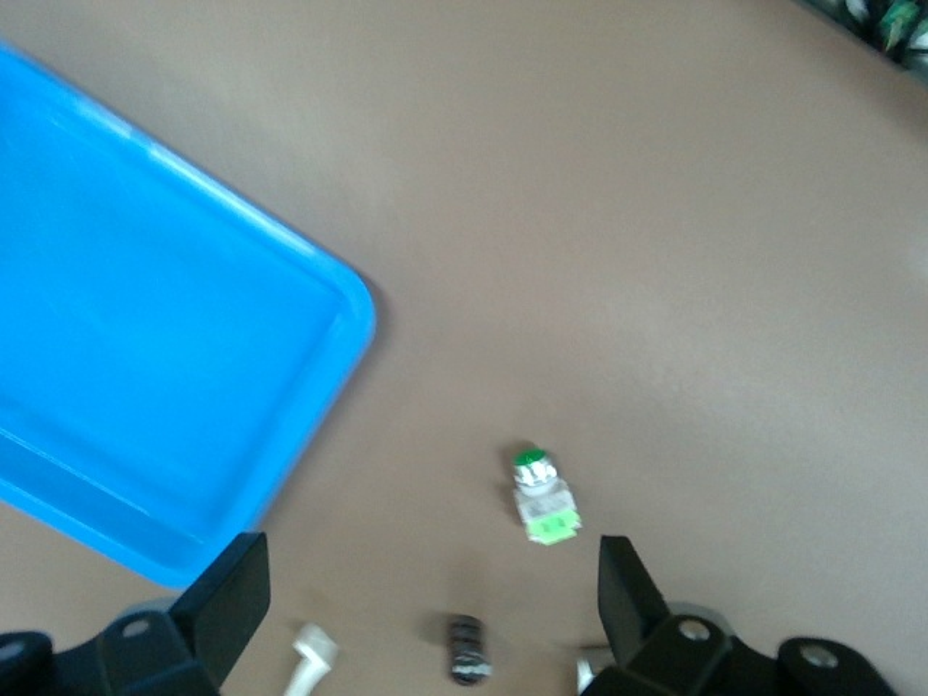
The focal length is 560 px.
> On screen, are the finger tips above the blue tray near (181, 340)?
No.
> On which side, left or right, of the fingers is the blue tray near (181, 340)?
Left.
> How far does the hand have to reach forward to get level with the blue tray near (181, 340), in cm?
Around 23.6 cm.
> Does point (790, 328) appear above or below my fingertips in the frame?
Above.
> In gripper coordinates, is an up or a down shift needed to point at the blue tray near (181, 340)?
Up.
